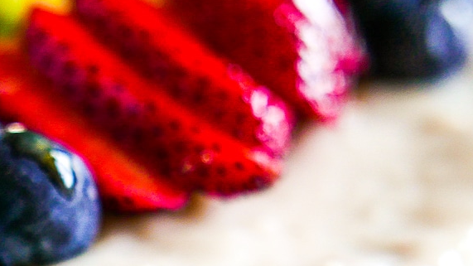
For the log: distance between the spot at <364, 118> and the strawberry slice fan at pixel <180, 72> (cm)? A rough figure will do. around 3cm
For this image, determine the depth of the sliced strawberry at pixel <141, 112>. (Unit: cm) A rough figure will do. around 18cm
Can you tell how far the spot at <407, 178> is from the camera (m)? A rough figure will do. around 0.19m
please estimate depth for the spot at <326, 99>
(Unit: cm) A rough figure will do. around 19cm
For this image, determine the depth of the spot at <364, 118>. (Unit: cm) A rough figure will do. around 20cm
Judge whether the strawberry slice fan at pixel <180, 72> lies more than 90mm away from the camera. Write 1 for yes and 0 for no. 1
